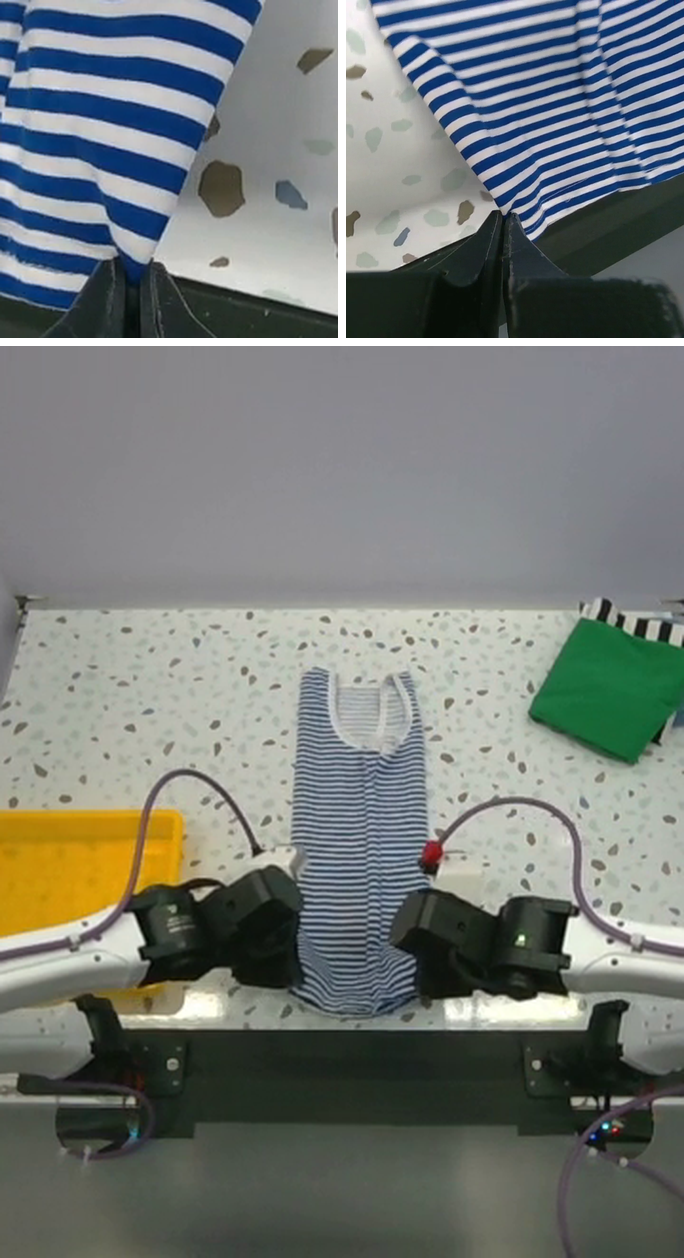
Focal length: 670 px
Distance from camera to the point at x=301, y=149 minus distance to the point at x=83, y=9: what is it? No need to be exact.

about 4 cm

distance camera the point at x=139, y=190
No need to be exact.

about 14 cm

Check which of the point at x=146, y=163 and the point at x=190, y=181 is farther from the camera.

the point at x=190, y=181

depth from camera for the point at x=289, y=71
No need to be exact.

about 19 cm

